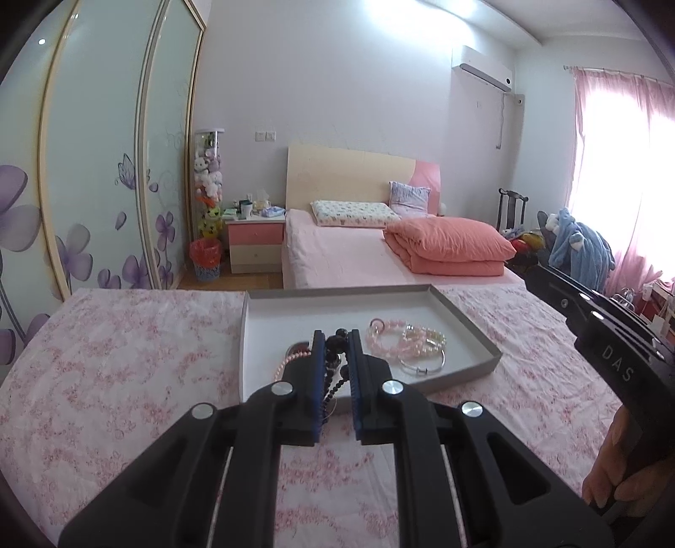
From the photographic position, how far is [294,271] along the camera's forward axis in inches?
50.68

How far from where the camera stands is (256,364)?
0.945ft

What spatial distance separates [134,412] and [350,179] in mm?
2216

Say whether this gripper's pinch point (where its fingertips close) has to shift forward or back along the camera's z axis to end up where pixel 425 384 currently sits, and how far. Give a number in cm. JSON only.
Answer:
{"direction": "forward", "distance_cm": 11.9}

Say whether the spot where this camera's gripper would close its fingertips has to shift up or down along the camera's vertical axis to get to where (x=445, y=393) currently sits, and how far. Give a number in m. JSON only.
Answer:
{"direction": "down", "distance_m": 0.107}

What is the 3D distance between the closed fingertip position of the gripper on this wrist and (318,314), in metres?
0.268

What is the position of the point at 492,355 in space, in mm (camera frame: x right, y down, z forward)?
(217, 111, 300)

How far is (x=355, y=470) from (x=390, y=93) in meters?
2.574

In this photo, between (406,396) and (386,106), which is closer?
(406,396)

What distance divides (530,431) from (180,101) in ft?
7.811

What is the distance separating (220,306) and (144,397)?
0.204 m

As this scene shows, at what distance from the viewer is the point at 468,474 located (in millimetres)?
45

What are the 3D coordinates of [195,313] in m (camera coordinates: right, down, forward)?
(-0.223, 0.060, 0.363)

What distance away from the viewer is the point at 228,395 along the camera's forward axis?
0.793 feet

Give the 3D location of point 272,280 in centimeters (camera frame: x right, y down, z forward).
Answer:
(-49.5, 4.1, 197.5)

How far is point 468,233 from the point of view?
129.6cm

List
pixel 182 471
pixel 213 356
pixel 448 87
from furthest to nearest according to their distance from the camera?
pixel 448 87, pixel 213 356, pixel 182 471

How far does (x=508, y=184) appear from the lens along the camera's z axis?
2565mm

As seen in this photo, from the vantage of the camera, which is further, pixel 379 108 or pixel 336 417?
pixel 379 108

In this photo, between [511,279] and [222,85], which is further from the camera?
[222,85]

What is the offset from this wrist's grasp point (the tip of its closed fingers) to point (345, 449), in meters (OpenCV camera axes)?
(0.008, 0.127, 0.072)

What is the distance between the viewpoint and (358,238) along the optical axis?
5.508ft

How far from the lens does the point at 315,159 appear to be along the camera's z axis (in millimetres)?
2019

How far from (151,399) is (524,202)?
3.073 meters

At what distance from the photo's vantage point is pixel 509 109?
214.0cm

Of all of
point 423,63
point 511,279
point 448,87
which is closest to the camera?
point 511,279

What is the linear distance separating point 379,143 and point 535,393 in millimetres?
2312
